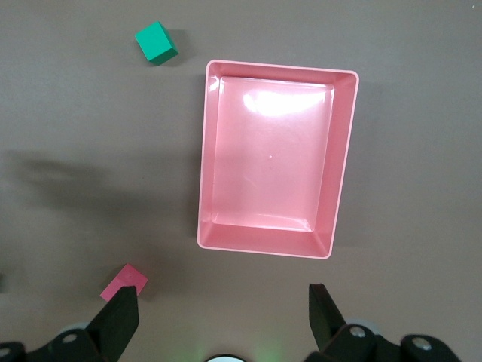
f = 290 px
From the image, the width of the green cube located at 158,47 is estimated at 0.052 metres.
